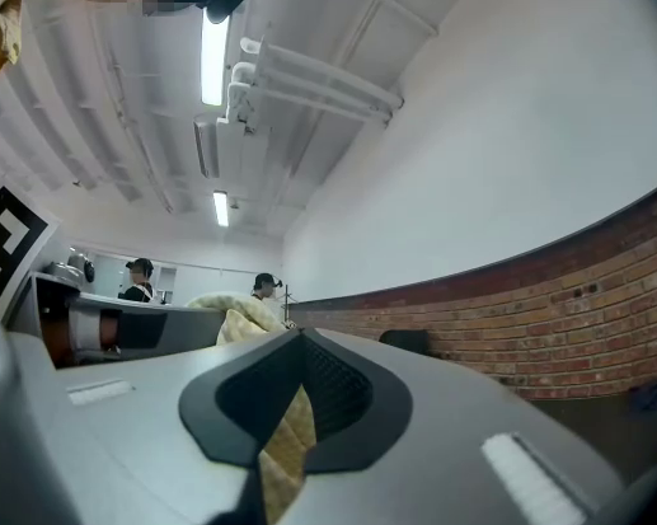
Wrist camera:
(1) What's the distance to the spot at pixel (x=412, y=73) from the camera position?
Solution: Approx. 108.4 cm.
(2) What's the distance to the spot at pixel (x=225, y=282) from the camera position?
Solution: Approx. 395.2 cm.
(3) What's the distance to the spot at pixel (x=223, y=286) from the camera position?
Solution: Approx. 390.8 cm.
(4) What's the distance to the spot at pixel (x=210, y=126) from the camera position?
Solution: Approx. 131.6 cm.
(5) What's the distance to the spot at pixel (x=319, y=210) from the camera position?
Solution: Approx. 276.4 cm.
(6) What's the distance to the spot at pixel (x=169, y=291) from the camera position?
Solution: Approx. 360.2 cm.
